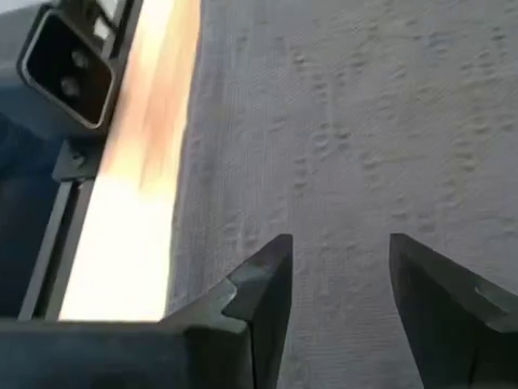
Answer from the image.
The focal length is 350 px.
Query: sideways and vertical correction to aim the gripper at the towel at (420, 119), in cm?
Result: right by 4.2 centimetres; up by 3.1 centimetres
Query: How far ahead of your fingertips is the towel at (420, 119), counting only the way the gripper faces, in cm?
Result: roughly 7.5 centimetres
